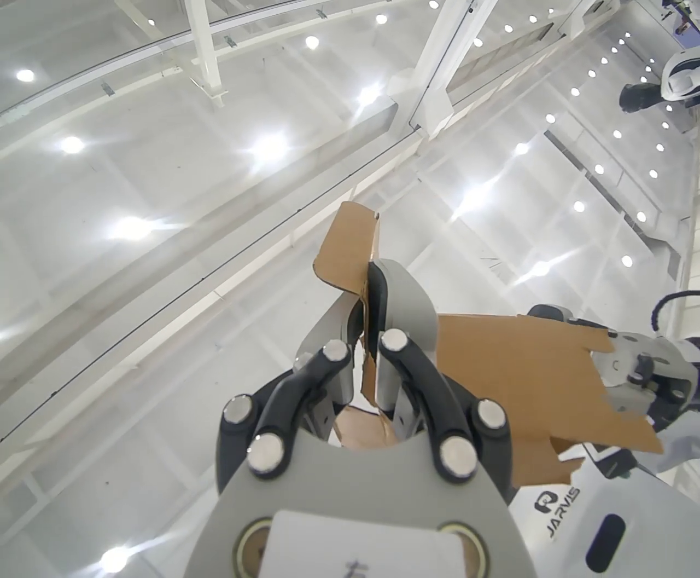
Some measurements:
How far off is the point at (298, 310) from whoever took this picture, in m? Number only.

3.965

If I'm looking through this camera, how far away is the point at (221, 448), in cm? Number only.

6.0

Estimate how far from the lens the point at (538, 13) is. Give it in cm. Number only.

508.3

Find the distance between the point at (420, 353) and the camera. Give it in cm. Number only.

8.1

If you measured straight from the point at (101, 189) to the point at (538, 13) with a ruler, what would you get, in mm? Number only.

8573

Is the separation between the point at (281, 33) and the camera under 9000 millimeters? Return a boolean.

true

